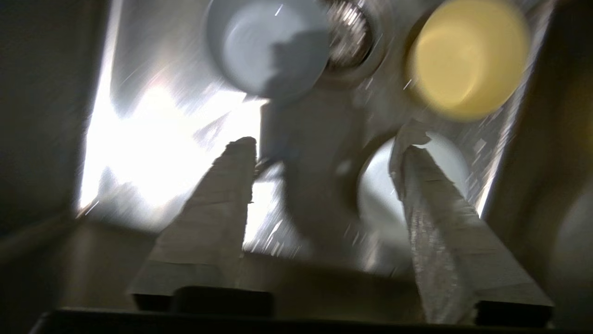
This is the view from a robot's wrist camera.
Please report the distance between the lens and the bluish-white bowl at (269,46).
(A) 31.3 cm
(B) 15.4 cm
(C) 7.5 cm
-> A
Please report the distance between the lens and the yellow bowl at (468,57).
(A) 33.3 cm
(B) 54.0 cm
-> A
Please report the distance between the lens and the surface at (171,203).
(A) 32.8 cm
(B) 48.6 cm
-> A
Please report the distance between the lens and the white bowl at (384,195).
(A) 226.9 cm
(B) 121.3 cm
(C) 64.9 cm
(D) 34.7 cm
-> D
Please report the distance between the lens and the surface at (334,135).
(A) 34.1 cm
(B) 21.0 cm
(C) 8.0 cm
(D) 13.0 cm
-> A
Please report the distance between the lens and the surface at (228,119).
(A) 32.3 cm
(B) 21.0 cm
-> A
